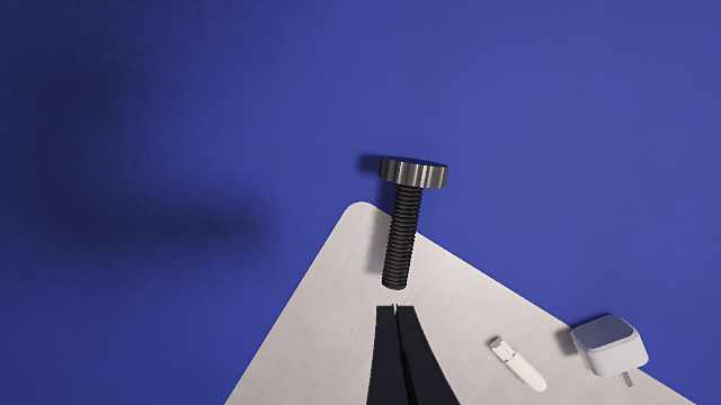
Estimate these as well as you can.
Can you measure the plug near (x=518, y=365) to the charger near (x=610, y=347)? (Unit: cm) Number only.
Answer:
6.6
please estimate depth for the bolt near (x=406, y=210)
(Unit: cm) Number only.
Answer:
24.6
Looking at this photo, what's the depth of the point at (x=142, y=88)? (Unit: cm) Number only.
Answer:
27.4
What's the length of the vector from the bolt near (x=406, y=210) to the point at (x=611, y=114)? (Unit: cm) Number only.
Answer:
16.2
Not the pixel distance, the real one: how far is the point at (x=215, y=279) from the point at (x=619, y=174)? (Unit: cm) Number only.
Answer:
33.2
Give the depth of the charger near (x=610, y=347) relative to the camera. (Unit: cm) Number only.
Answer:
25.2
